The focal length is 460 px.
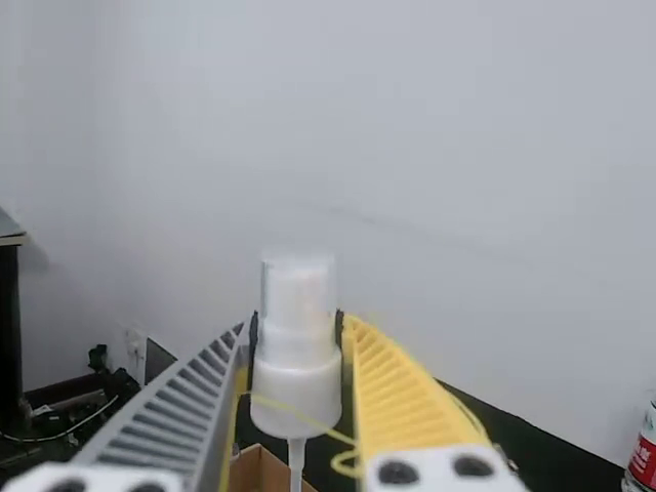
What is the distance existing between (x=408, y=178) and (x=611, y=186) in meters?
0.21

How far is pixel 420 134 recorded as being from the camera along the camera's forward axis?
22.13 inches

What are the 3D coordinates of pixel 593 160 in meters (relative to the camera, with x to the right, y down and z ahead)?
(0.269, -0.078, 0.451)

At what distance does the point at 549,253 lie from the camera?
0.49 meters

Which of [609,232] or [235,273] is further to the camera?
[235,273]

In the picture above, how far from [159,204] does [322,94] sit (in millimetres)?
441

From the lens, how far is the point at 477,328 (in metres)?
0.55

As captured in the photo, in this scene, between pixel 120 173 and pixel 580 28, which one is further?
pixel 120 173

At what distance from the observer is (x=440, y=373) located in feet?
1.91

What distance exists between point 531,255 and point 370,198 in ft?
0.69

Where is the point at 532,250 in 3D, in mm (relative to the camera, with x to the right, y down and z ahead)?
(231, 10, 496)

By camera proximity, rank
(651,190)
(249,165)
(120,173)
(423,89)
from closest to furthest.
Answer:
(651,190) → (423,89) → (249,165) → (120,173)

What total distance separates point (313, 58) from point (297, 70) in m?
0.03

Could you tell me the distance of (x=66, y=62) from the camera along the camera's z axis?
1027 mm

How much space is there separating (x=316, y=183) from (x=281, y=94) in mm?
146

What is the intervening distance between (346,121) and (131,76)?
514 millimetres

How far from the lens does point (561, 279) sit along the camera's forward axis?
481 millimetres

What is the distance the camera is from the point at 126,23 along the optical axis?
89.3cm

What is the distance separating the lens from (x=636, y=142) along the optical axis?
0.43 m

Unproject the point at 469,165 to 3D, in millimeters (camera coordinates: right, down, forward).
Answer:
(175, -86, 528)

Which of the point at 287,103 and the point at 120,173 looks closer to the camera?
the point at 287,103

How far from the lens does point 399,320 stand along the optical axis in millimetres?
613

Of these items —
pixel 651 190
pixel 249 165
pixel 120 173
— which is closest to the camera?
pixel 651 190
